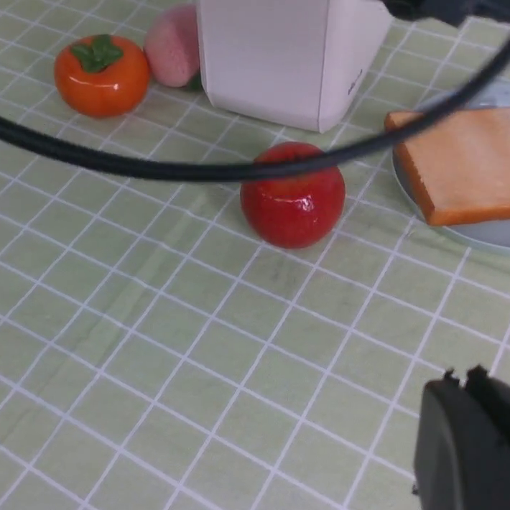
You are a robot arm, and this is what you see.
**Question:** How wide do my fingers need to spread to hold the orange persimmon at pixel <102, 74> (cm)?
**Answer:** 9.0 centimeters

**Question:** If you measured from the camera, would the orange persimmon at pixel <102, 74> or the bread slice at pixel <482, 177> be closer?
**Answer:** the bread slice

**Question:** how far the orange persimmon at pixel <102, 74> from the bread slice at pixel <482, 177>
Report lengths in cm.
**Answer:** 34.0 centimeters

